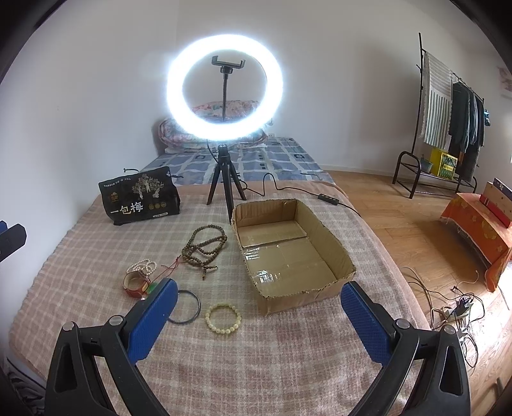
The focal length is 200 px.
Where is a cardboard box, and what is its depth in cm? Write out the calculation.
Location: (297, 263)
Edge pixels: (245, 263), (333, 235)
Span in pixels = √((333 − 245)² + (263 − 235)²) = 92 px
True span ≈ 18.3 cm
Depth = focal length × true span ÷ span in pixels = 200 × 18.3 ÷ 92 = 39.8 cm
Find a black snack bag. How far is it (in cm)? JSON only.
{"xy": [143, 195], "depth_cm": 48.6}
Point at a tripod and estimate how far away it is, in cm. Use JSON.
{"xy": [224, 165], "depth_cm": 48.3}
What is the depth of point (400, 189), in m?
1.543
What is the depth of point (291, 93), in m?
1.427
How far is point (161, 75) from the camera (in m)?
1.005
